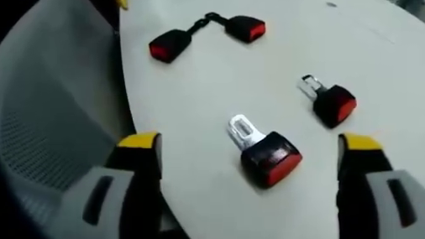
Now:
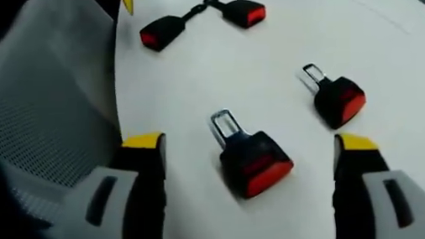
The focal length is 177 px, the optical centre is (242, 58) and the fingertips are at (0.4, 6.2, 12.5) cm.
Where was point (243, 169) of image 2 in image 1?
[261, 163]
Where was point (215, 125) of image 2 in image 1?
[232, 128]
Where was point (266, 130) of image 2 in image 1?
[278, 130]
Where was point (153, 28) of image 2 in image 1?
[161, 42]
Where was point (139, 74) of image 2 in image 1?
[151, 84]
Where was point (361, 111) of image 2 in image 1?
[353, 113]
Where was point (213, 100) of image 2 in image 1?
[224, 107]
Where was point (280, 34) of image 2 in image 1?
[278, 48]
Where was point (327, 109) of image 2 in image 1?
[325, 112]
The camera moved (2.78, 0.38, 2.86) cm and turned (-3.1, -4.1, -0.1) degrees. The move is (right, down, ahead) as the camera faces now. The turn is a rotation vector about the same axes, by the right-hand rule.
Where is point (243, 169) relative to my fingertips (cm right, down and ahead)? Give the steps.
Same point in image 1: (261, 163)
Lens distortion: too large to triangulate
Depth by eye ≈ 11.2 cm
Right of the camera ≈ 0.0 cm
Down from the camera ≈ 8.2 cm
Offset = (right, down, depth) - fingertips = (0.0, 8.2, 11.2) - (0.4, 6.2, 12.5) = (-0.4, 2.0, -1.3) cm
Between the fingers? no
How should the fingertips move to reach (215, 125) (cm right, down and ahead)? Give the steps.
Same point in image 1: (232, 128)
Lens distortion: small
Corrected for the turn = (232, 128) rotated by (3.1, 4.1, 0.1) degrees = (245, 117)
Parallax in x = 245 - 215 = 30 px
Pixels from centre = 245 - 242 = 3 px
Depth = (focal length × move right - pixels from centre × move ahead) / parallax = (177 × 2.78 - 3 × 2.86) / 30 = (492.06 - 8.58) / 30 = 483.48 / 30 = 16.1 cm
Right of the camera ≈ -2.6 cm
Down from the camera ≈ 6.4 cm
Offset = (right, down, depth) - fingertips = (-2.6, 6.4, 16.1) - (0.4, 6.2, 12.5) = (-3.0, 0.2, 3.6) cm
Between the fingers? no
